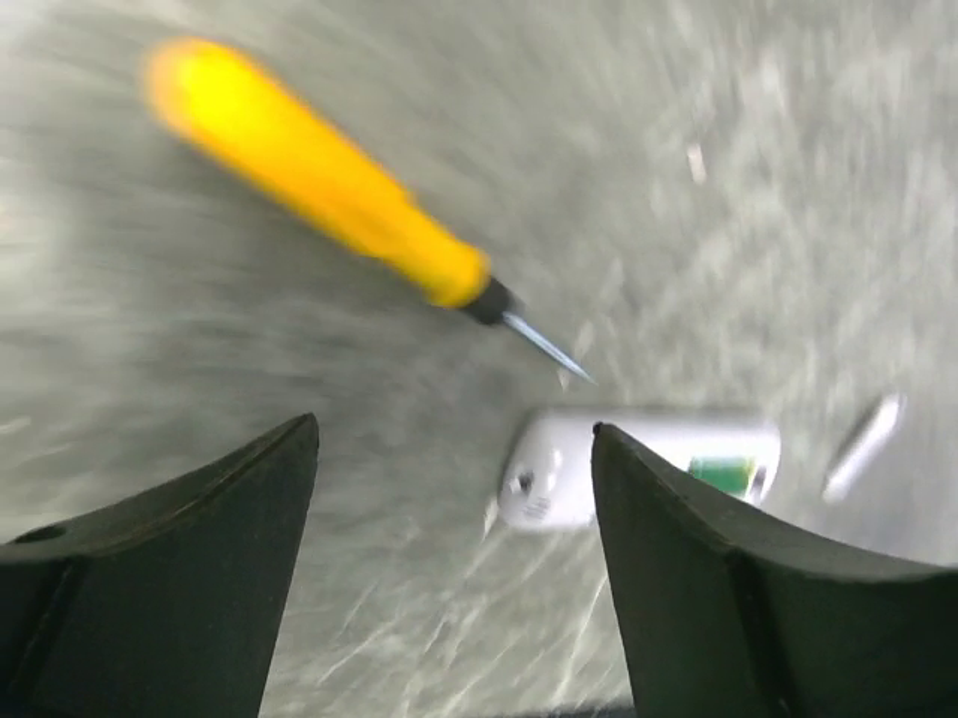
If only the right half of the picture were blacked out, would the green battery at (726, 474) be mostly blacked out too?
yes
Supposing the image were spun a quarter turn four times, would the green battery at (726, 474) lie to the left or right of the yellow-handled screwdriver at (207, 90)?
right
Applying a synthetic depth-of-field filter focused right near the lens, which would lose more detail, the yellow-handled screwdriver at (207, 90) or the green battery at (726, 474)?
the green battery
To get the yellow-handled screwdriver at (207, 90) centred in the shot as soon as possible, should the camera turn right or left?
left
